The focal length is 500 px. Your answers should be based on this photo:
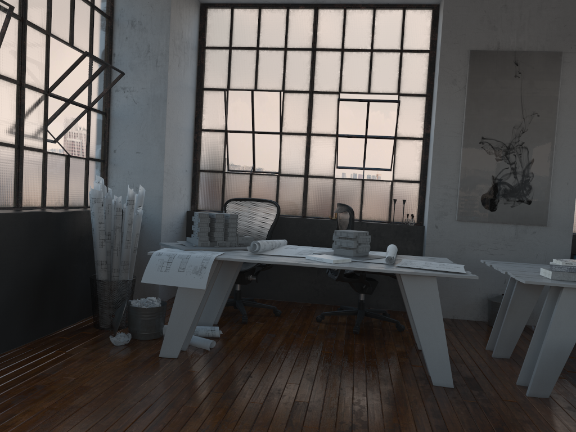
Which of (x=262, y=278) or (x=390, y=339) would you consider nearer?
(x=390, y=339)

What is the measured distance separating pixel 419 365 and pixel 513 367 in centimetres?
70

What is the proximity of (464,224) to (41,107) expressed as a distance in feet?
12.8

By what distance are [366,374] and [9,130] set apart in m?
2.96

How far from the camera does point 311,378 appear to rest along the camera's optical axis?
120 inches

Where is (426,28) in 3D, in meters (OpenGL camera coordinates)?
(1.43, 2.08, -5.16)

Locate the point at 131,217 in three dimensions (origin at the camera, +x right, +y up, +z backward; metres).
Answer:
(-1.20, 0.10, -3.81)

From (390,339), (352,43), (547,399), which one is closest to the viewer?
(547,399)

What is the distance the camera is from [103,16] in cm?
463

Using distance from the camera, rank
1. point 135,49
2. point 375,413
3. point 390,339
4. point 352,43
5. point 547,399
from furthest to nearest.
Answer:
point 352,43
point 135,49
point 390,339
point 547,399
point 375,413

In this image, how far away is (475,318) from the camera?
493cm

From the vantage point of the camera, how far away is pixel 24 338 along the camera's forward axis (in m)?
3.38

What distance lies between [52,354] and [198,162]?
2853mm

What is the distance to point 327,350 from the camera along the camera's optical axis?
12.0 ft

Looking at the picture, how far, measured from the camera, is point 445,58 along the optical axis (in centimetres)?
485

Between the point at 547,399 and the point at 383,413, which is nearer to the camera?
the point at 383,413

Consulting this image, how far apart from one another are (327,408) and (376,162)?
3464 mm

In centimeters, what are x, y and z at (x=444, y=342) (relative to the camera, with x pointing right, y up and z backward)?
(95, -69, -303)

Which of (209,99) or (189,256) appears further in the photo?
(209,99)

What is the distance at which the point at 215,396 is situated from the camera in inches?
106

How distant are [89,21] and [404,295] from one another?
3584 mm

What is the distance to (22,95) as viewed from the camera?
3568mm

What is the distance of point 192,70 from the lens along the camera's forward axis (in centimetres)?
535
